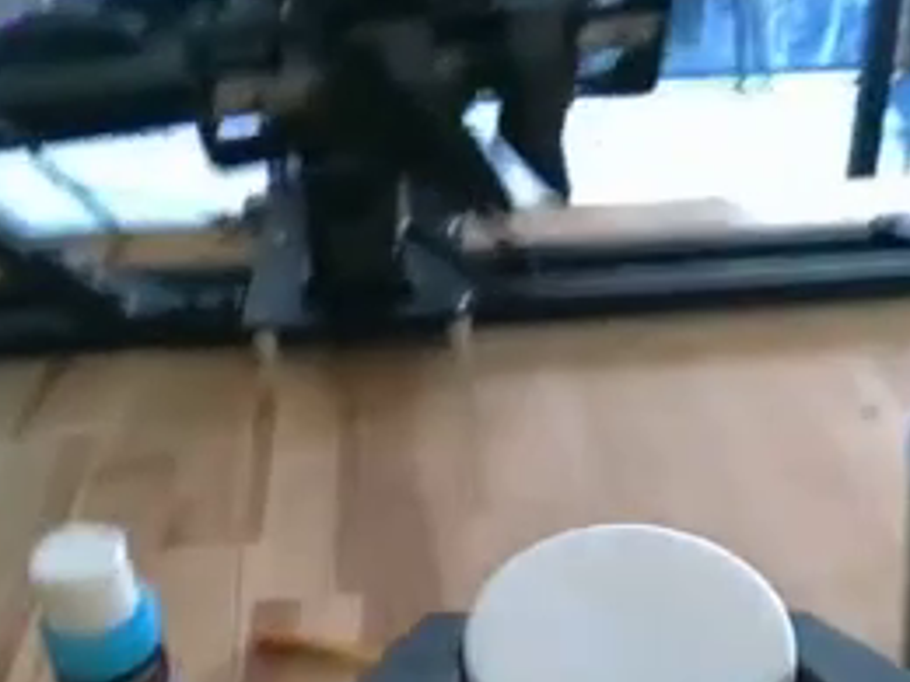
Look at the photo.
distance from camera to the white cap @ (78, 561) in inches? The white cap @ (78, 561) has a depth from the camera of 12.6 inches.
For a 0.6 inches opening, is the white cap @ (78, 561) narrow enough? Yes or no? No.
